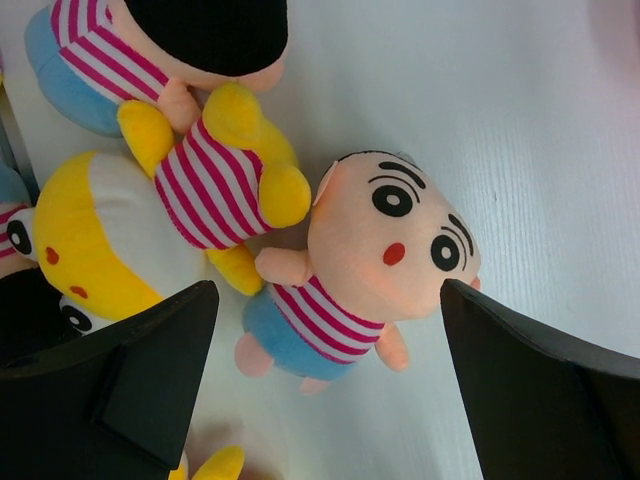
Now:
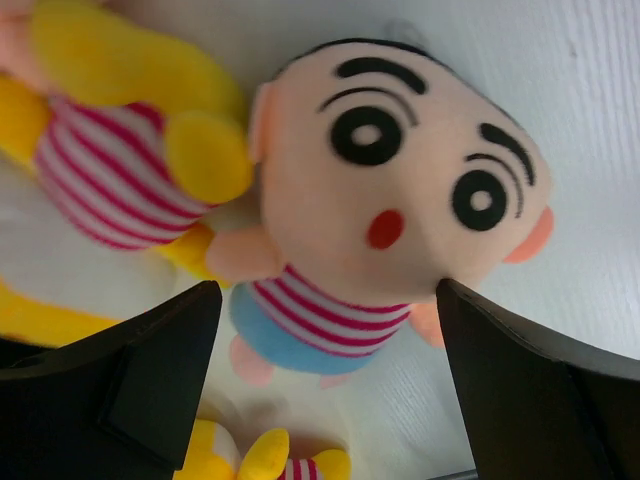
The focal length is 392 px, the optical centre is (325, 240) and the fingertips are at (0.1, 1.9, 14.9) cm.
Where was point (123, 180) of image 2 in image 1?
[221, 194]
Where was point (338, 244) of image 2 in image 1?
[364, 257]
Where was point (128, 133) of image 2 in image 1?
[238, 166]
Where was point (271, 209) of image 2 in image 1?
[318, 234]
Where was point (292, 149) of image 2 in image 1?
[347, 198]
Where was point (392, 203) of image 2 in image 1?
[400, 239]
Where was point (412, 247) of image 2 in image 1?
[406, 268]
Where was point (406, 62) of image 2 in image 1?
[415, 172]
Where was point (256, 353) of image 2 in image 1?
[260, 349]
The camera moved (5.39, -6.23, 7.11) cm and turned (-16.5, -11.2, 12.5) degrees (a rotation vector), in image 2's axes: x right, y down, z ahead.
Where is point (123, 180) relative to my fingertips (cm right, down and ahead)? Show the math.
Same point in image 1: (221, 194)
Lens distortion: small
Without the rotation = (221, 194) rotated by (16.5, 11.2, -12.5) degrees = (275, 94)
Disparity in x = 275 − 123 = 152 px
Pixels from centre = 275 − 325 = -50 px
Depth = (focal length × move right − pixels from centre × move ahead) ÷ disparity = (392 × 5.39 − (-50) × 7.11) ÷ 152 = (2112.88 − (-355.5)) ÷ 152 = 2468.38 ÷ 152 = 16.2 cm
Right of the camera = (x − centre x) × depth ÷ focal length = (123 − 325) × 16.2 ÷ 392 = -8.3 cm
Down from the camera = (y − centre y) × depth ÷ focal length = (180 − 240) × 16.2 ÷ 392 = -2.5 cm
From the fingertips = (right, down, depth) − fingertips = (-8.3, -2.5, 16.2) − (0.1, 1.9, 14.9) = (-8.4, -4.4, 1.3) cm
Would the fingertips close on that exact spot? no
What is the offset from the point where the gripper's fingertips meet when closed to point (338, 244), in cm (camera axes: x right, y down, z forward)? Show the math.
Same point in image 1: (364, 257)
Lens distortion: small
Without the rotation = (364, 257) rotated by (16.5, 11.2, -12.5) degrees = (437, 122)
Disparity in y = 122 − 244 = -122 px
Pixels from centre = 122 − 240 = -118 px
Depth = (focal length × move down − pixels from centre × move ahead) ÷ disparity = (392 × (-6.23) − (-118) × 7.11) ÷ (-122) = (-2442.16 − (-838.98)) ÷ (-122) = -1603.18 ÷ (-122) = 13.1 cm
Right of the camera = (x − centre x) × depth ÷ focal length = (338 − 325) × 13.1 ÷ 392 = 0.4 cm
Down from the camera = (y − centre y) × depth ÷ focal length = (244 − 240) × 13.1 ÷ 392 = 0.1 cm
From the fingertips = (right, down, depth) − fingertips = (0.4, 0.1, 13.1) − (0.1, 1.9, 14.9) = (0.3, -1.8, -1.8) cm
Would the fingertips close on that exact spot? no
